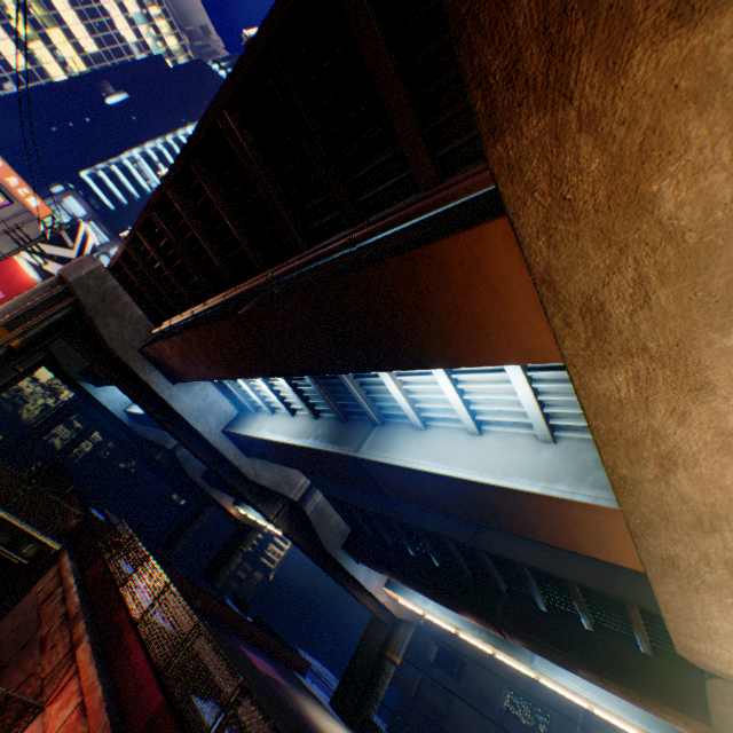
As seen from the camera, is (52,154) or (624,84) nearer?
(624,84)

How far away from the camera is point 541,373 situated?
23.1ft

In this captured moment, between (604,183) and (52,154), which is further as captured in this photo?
(52,154)

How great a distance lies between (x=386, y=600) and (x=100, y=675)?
21066 millimetres

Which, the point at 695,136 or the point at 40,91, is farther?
the point at 40,91

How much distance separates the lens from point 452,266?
15.3ft

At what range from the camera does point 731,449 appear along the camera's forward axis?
341 centimetres

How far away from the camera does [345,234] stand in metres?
6.72

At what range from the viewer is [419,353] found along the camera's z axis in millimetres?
6219

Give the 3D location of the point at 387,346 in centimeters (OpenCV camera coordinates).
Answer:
(38, -36, 657)

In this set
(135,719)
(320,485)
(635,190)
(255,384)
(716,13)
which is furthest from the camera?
(320,485)

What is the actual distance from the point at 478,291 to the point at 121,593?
14.4 m

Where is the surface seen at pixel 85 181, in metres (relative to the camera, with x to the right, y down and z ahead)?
(-36.87, -24.26, 48.06)

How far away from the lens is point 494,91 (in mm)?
2596

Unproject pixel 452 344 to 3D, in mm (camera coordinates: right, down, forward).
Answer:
(1331, -344, 5641)

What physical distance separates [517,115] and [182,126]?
71044 millimetres

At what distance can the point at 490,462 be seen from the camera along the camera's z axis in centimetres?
836

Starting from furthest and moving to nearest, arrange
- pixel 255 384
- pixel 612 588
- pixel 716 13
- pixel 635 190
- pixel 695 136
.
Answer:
pixel 255 384
pixel 612 588
pixel 635 190
pixel 695 136
pixel 716 13

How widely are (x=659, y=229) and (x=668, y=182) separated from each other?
0.32m

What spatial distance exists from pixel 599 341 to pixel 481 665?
133 ft

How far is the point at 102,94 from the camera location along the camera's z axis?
49.8 metres

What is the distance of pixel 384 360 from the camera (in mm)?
6914

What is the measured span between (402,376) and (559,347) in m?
6.08
